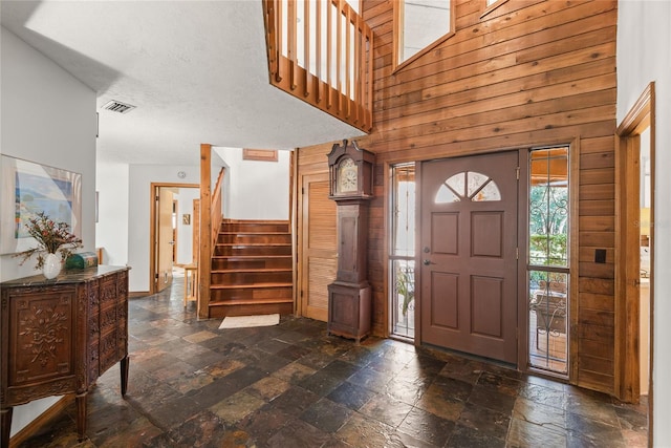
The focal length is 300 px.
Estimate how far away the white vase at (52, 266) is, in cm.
180.7
